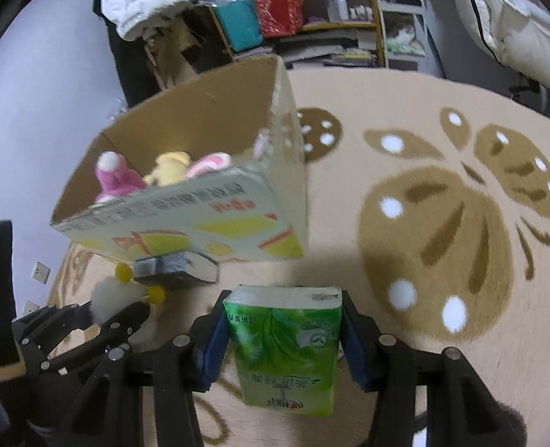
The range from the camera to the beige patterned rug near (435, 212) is 17 cm.
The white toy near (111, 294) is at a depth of 15 cm.
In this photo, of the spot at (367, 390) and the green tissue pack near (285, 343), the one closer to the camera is the spot at (367, 390).
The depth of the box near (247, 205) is 12 cm.
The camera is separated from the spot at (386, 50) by 69 cm.
